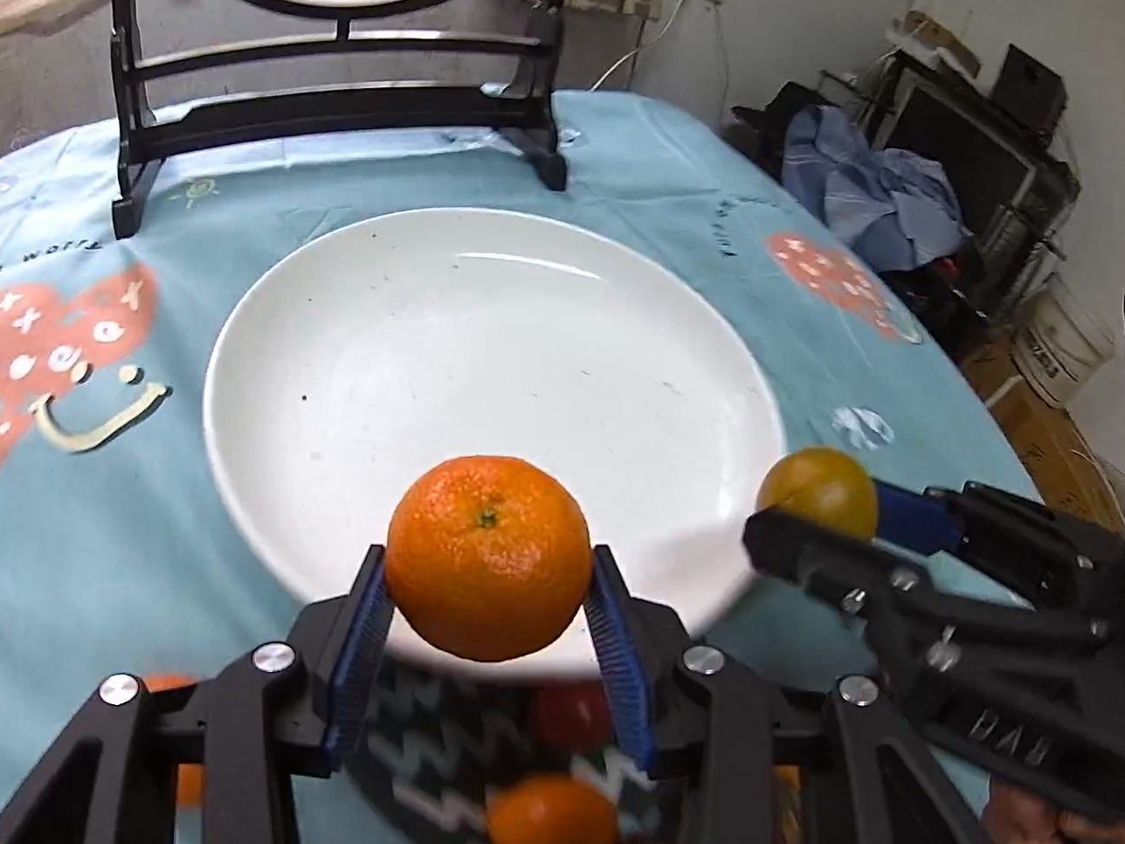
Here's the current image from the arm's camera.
Looking at the separate orange at (488, 557), how wide is it?
Answer: The separate orange at (488, 557) has a width of 0.04 m.
Estimate, in the real 3D scene, the distance from the separate orange at (488, 557) to the white plate at (410, 340).
Answer: Going straight from the separate orange at (488, 557) to the white plate at (410, 340) covers 0.18 m.
Need to know the nearer one: the yellow-orange tomato at (552, 826) or the white plate at (410, 340).
Answer: Of the yellow-orange tomato at (552, 826) and the white plate at (410, 340), the shallower in depth is the yellow-orange tomato.
